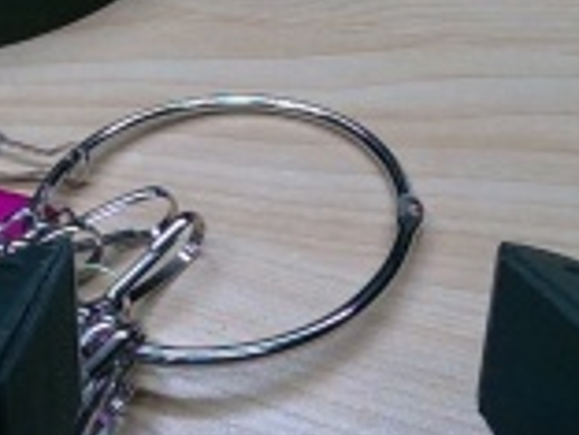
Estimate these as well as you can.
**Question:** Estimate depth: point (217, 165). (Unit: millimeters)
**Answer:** 195

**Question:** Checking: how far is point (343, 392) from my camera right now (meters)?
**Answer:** 0.146

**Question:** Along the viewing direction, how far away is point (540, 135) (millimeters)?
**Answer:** 195

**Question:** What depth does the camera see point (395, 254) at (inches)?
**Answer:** 6.4

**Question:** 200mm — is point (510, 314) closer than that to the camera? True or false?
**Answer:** true

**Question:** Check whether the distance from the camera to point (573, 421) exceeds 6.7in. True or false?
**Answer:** false

